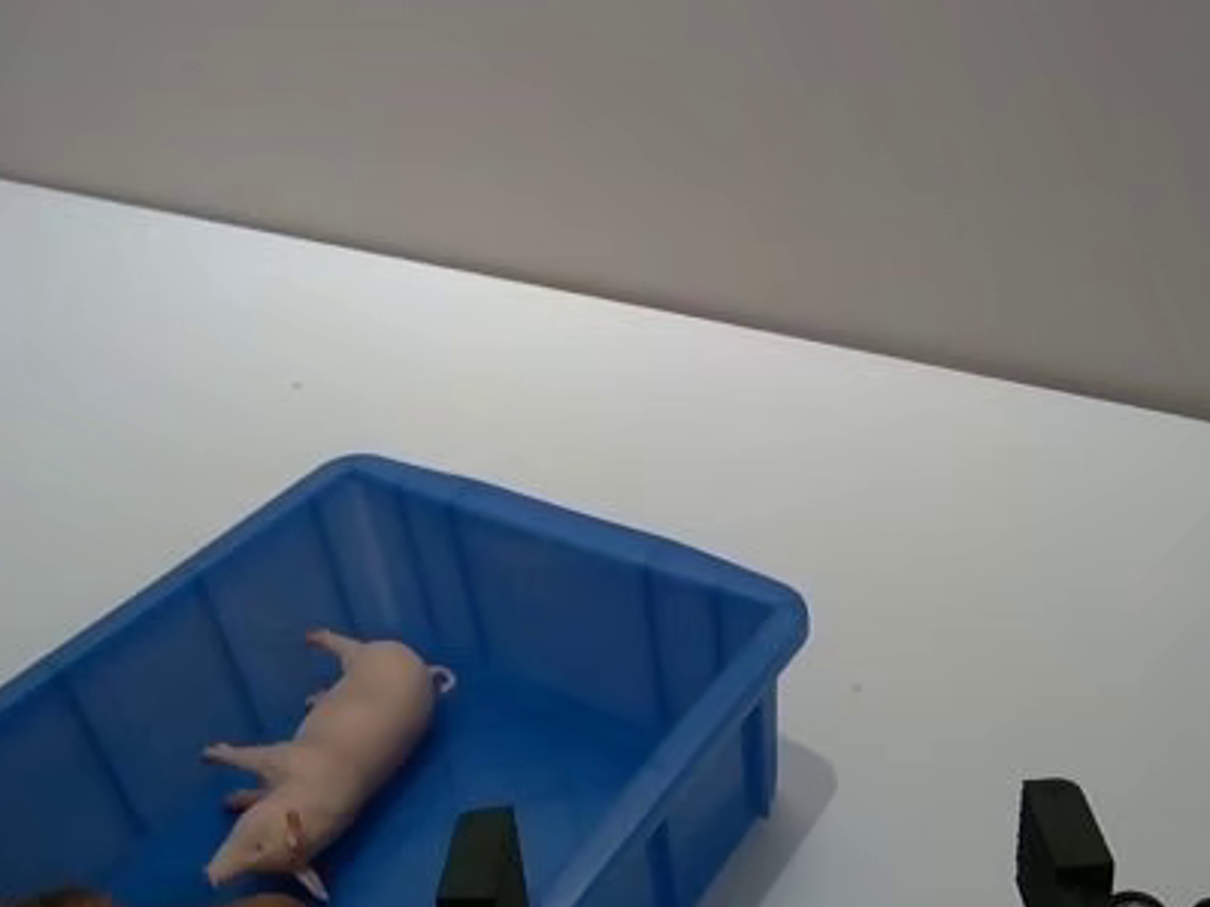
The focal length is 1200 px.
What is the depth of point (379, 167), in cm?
69.3
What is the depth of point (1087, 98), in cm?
48.7
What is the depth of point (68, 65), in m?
0.77
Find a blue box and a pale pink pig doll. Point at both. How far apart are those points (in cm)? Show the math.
Blue box: at (615, 657), depth: about 37.9 cm
Pale pink pig doll: at (367, 721), depth: about 36.0 cm
Gap across the image: about 7.5 cm
Depth gap = 37.9 - 36.0 = 1.9 cm
Distance = sqrt(gap across the image^2 + depth gap^2) = sqrt(7.5^2 + 1.9^2) = 7.7 cm
